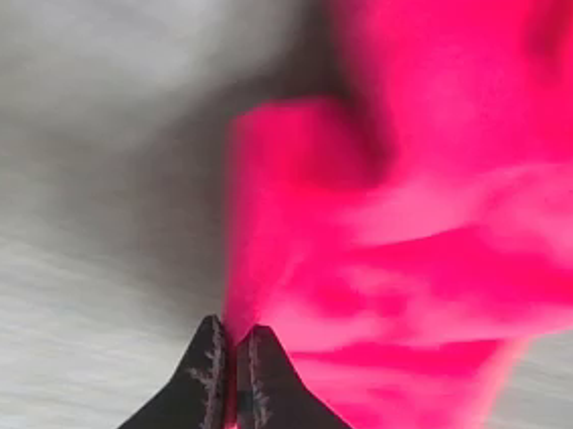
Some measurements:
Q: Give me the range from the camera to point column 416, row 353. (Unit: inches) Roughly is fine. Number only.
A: 9
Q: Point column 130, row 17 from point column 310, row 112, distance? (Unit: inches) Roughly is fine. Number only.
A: 2
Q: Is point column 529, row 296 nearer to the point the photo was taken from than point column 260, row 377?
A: no
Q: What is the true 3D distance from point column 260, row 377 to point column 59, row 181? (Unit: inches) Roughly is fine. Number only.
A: 3
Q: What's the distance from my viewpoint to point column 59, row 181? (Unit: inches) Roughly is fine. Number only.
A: 7
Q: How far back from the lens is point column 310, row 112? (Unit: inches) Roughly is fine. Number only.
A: 8
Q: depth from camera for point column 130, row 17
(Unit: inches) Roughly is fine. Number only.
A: 7
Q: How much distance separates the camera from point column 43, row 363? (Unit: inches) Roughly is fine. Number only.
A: 7
